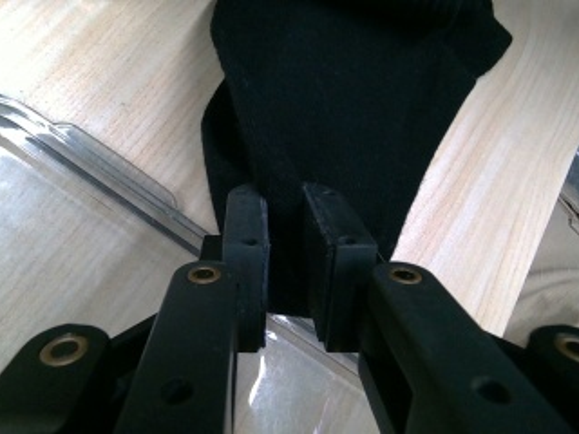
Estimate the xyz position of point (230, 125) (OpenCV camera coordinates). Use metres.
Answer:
(-0.019, -0.030, 0.126)

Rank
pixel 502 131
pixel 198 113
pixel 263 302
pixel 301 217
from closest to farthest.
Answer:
pixel 263 302
pixel 301 217
pixel 198 113
pixel 502 131

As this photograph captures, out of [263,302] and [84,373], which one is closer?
[84,373]

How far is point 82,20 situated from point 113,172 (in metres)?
0.053

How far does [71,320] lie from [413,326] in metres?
0.093

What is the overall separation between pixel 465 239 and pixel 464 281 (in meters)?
0.017

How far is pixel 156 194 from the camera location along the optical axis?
0.393ft

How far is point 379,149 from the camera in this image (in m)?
0.149

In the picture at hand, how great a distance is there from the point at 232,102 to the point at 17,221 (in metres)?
0.074

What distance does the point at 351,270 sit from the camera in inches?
3.13

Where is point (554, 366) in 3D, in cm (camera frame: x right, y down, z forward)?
(3.8, 2.1, 5.9)

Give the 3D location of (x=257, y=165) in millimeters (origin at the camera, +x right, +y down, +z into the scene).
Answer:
(-9, -14, 106)

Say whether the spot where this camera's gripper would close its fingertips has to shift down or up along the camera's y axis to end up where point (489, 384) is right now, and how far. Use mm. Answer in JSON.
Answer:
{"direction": "down", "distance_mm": 20}

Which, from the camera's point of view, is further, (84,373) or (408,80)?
(408,80)

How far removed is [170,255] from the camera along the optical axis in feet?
0.392

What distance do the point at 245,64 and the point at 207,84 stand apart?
1.5 cm

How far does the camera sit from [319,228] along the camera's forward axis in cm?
8.5

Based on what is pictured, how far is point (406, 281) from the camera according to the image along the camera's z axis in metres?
0.075

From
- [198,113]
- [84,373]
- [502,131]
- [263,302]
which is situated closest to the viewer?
[84,373]

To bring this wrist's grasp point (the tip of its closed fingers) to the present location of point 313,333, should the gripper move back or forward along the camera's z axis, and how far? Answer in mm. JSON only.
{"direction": "forward", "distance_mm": 19}

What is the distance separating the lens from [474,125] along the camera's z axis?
0.175 meters

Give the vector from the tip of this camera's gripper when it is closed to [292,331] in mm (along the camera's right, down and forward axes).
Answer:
(1, 35, 17)

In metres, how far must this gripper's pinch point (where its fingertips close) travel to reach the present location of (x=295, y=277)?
0.016

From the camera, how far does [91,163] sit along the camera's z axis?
0.377 ft

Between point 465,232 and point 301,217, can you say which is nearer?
point 301,217

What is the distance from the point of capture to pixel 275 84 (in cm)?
13.6

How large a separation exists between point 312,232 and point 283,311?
1.17 inches
